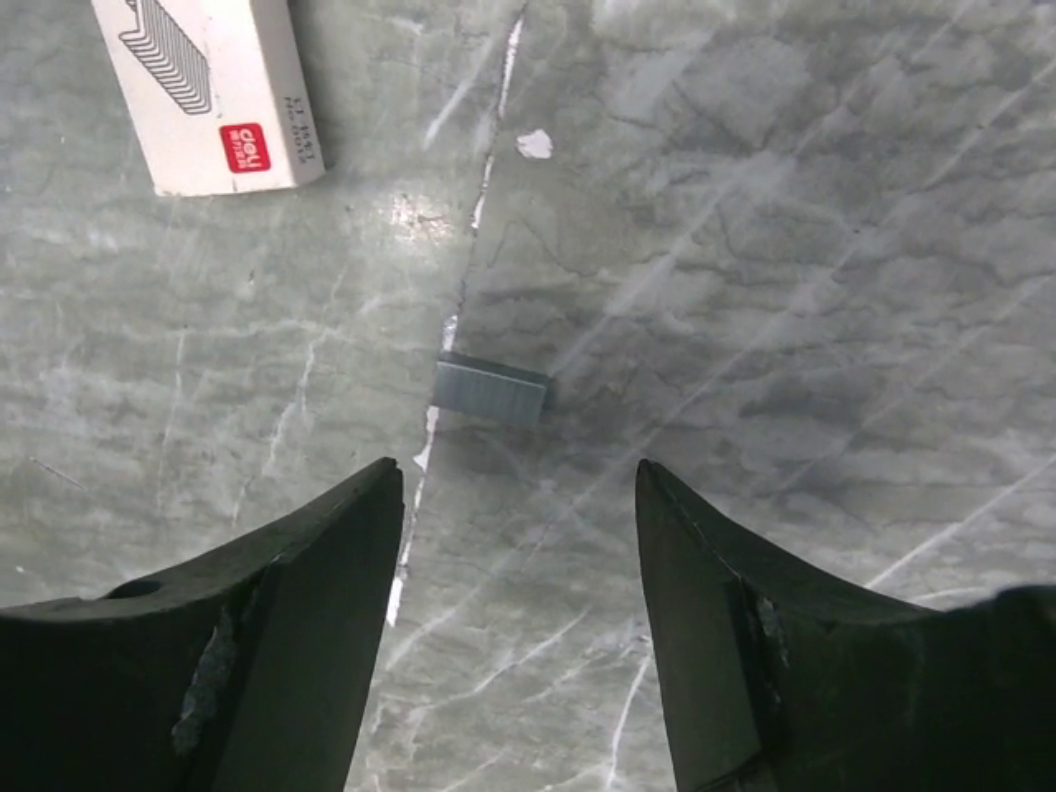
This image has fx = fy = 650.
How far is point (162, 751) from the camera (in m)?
0.06
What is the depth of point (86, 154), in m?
0.14
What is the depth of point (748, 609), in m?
0.07
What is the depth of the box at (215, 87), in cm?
11.9
